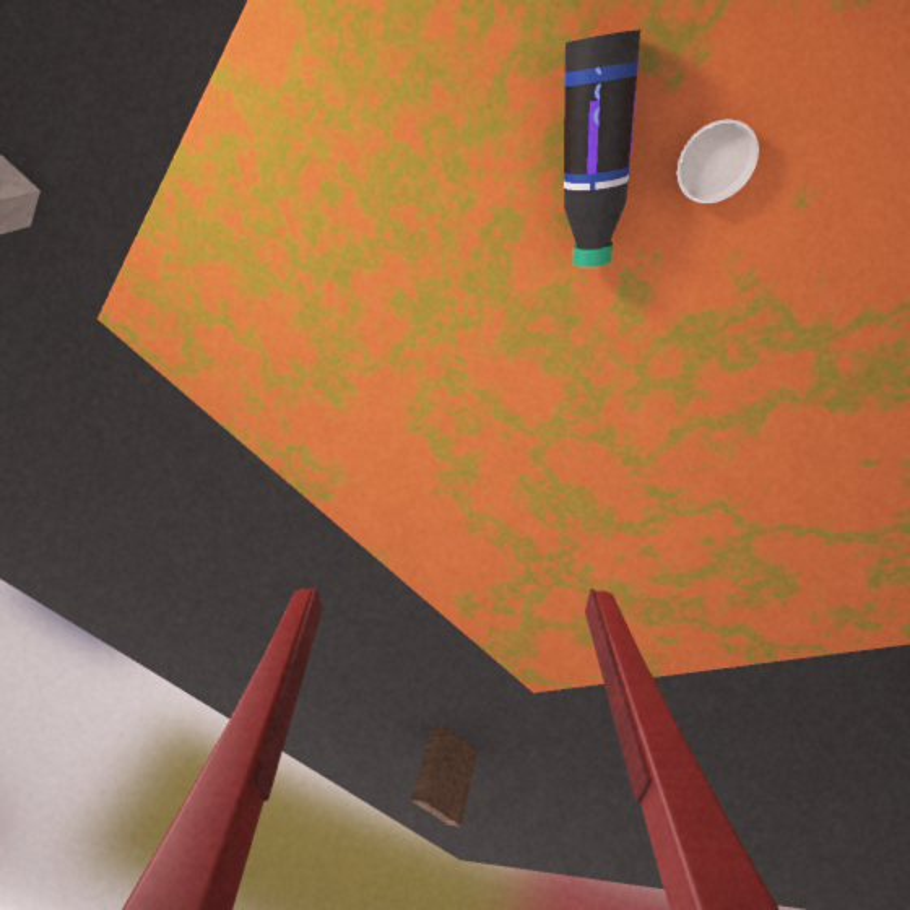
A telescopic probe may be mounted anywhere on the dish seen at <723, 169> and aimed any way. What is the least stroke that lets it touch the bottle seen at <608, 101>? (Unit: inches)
1.3
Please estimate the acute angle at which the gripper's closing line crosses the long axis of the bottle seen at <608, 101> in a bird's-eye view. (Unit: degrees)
82
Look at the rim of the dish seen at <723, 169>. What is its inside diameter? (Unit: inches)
1.8
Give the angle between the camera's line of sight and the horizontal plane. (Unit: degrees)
48
